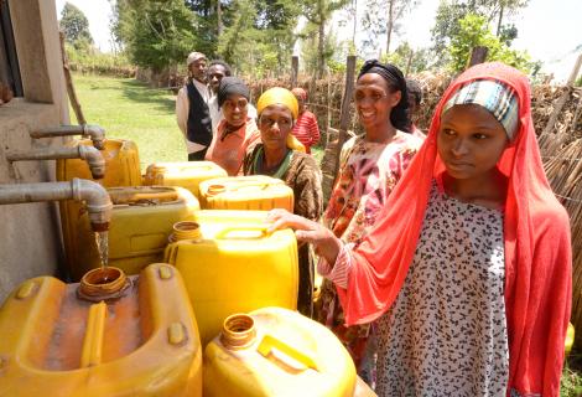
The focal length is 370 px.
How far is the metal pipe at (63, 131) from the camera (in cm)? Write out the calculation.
Endpoints: (30, 131), (104, 144)
Physical size ≈ 27.9 cm
Size in the image = sqrt((104 - 30)^2 + (144 - 131)^2) = 75 px
Depth = focal length * physical size / size in the image = 370 * 27.9 / 75 = 137.6 cm
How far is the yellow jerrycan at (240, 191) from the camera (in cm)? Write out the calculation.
Endpoints: (199, 191), (293, 194)
Physical size ≈ 39.8 cm
Size in the image = sqrt((293 - 199)^2 + (194 - 191)^2) = 94 px
Depth = focal length * physical size / size in the image = 370 * 39.8 / 94 = 156.7 cm
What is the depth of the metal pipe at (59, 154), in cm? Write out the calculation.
Endpoints: (8, 153), (105, 173)
Physical size ≈ 29.3 cm
Size in the image = sqrt((105 - 8)^2 + (173 - 153)^2) = 99 px
Depth = focal length * physical size / size in the image = 370 * 29.3 / 99 = 109.5 cm
